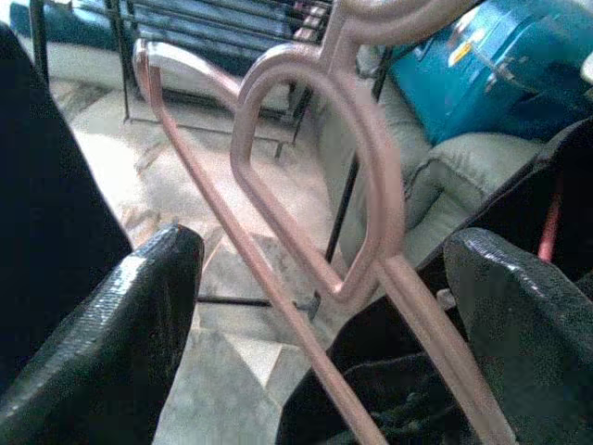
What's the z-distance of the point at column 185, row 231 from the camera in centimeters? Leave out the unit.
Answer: 9.6
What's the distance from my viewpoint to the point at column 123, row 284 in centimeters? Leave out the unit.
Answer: 6.6
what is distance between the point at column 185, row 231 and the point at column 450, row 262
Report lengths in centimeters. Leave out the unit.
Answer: 6.9
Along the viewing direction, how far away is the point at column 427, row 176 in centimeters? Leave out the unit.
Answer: 66.0
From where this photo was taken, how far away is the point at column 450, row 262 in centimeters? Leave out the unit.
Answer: 9.7
